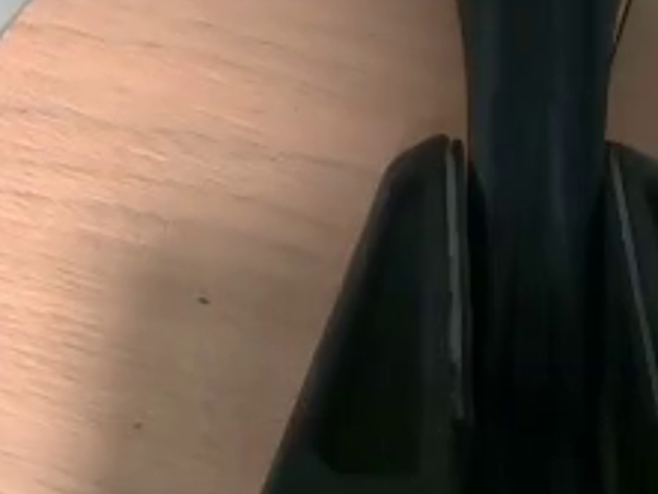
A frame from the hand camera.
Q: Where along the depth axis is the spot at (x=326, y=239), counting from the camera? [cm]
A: The depth is 13.6 centimeters.
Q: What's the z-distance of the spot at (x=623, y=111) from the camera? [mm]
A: Estimated at 139 millimeters.
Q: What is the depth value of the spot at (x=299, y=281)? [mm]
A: The spot at (x=299, y=281) sits about 133 millimeters away.
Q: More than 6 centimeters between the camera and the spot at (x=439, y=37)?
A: yes
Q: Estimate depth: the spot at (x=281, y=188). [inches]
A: It's about 5.4 inches away.
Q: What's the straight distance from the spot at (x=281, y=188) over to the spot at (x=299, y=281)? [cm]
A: They're about 1.4 centimeters apart.
